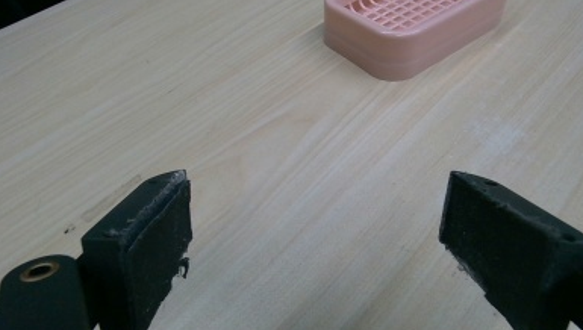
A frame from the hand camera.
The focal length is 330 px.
How much farther into the scene does the point at x=364, y=118 lie than the point at x=214, y=274 in cm? Leave out the unit.
4.9
How much farther into the scene does the point at x=515, y=93 lie than the point at x=538, y=250 in cm? Leave out the unit.
14.4
How much farther into the scene does the point at x=268, y=76 lie than the point at x=518, y=229 in cm? Leave out the unit.
17.6
How far is the point at x=511, y=12 from where the picture was taken in cm? Leave out the unit.
26.1
Please compute the straight-line distance between the point at x=511, y=12 and the point at x=364, y=118. In cm, please. Leave out the unit.
16.4
Distance, the point at x=268, y=76 to the point at x=515, y=93 in cm? Leave out the unit.
16.6
